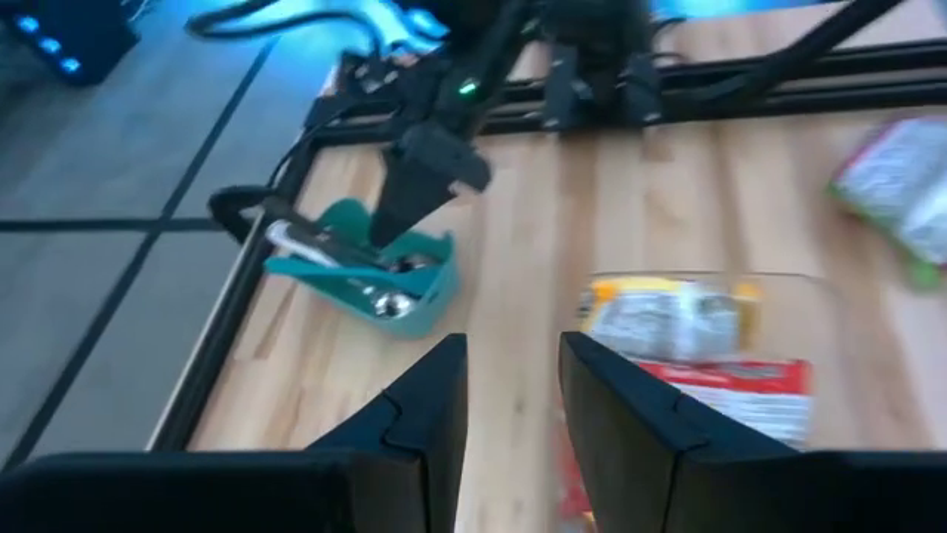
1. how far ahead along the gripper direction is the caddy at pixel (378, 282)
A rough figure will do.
Something like 32 centimetres.
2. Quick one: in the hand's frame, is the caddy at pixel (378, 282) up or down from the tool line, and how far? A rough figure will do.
It's 11 centimetres down.
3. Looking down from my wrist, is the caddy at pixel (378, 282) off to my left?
yes
